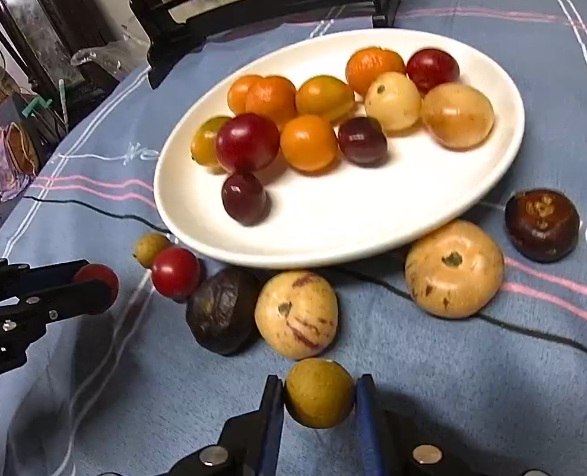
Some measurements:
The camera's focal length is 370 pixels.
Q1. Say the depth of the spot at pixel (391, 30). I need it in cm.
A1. roughly 28.1 centimeters

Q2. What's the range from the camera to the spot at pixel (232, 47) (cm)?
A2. roughly 45.1 centimeters

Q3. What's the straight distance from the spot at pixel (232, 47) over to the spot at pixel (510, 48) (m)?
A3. roughly 0.346 meters

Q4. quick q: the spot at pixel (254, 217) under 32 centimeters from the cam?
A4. yes

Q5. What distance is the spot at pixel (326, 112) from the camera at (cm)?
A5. roughly 24.7 centimeters

